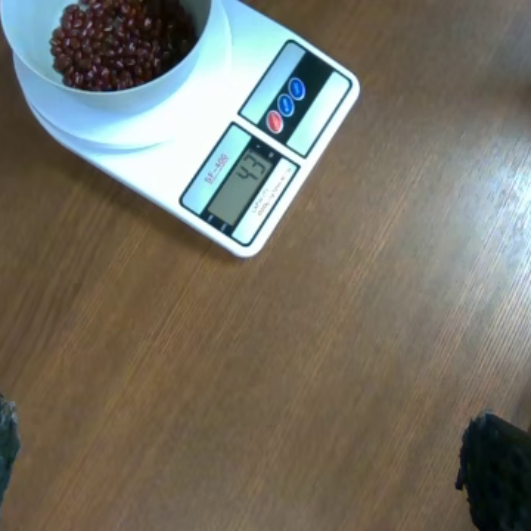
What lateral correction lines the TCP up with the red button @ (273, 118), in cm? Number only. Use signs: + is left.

-1.8

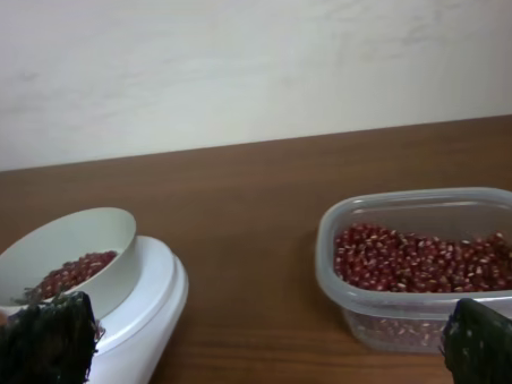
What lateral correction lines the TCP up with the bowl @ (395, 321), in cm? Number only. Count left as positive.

-7.7

